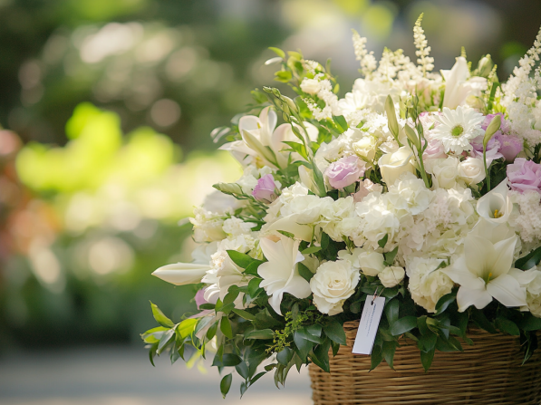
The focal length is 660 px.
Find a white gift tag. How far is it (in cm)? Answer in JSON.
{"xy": [369, 324], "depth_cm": 74.6}
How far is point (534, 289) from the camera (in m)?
0.72
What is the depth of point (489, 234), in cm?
75.4
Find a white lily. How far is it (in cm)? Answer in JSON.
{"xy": [265, 139], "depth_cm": 94.0}
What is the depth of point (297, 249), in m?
0.80
